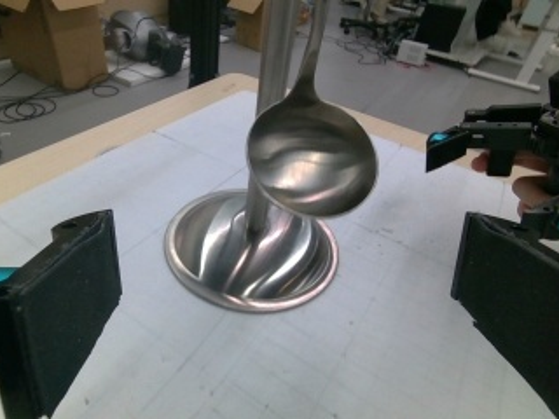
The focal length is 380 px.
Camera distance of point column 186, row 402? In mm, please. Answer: Approx. 217 millimetres
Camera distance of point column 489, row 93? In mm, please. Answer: Approx. 2789 millimetres
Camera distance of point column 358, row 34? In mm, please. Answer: Approx. 3679 millimetres
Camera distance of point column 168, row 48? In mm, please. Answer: Approx. 2197 millimetres
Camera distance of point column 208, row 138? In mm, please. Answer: Approx. 462 millimetres
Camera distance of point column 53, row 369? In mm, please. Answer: Approx. 64 millimetres
